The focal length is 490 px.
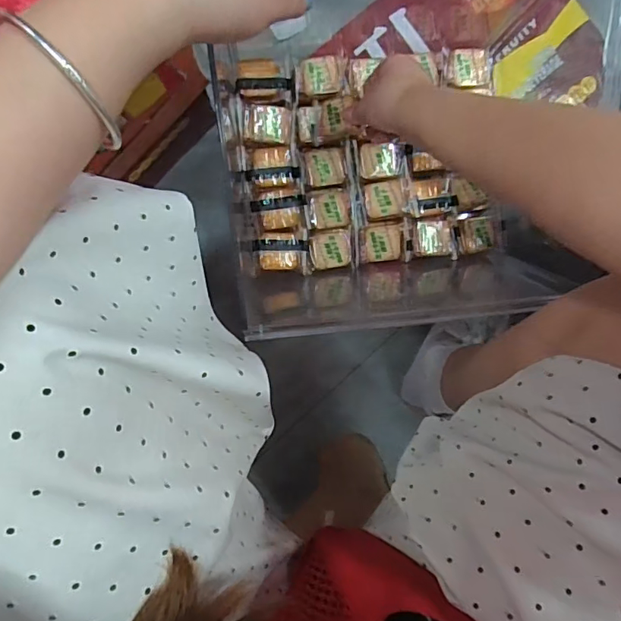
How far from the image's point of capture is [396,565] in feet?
1.161

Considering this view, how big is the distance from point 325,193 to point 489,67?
23.1 cm

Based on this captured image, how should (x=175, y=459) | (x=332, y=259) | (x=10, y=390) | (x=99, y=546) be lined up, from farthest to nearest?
(x=332, y=259) → (x=175, y=459) → (x=99, y=546) → (x=10, y=390)

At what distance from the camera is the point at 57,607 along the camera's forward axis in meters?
0.225

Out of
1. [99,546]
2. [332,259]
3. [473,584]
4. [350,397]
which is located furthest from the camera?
[350,397]

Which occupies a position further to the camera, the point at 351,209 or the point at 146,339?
the point at 351,209

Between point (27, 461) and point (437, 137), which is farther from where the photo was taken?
point (437, 137)

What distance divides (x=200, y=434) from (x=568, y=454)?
0.215 m

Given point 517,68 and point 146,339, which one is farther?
point 517,68

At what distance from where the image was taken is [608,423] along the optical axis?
9.90 inches

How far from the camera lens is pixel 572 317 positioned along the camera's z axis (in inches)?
12.72

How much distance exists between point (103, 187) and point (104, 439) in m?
0.136

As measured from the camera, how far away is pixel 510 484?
302 millimetres

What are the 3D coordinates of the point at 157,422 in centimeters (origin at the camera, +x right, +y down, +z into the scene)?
(-8.1, 5.9, 25.8)

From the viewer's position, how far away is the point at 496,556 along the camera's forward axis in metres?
0.288

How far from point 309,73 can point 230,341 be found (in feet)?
1.052

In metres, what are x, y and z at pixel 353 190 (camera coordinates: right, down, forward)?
(0.047, -0.133, 0.539)

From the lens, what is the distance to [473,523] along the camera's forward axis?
0.306 metres

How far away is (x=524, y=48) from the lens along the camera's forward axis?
0.561 m

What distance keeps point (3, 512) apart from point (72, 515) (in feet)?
0.087

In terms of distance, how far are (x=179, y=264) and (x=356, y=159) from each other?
0.959ft

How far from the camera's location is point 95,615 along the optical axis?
235 mm

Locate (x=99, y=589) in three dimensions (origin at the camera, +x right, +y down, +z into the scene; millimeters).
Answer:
(-101, 133, 233)
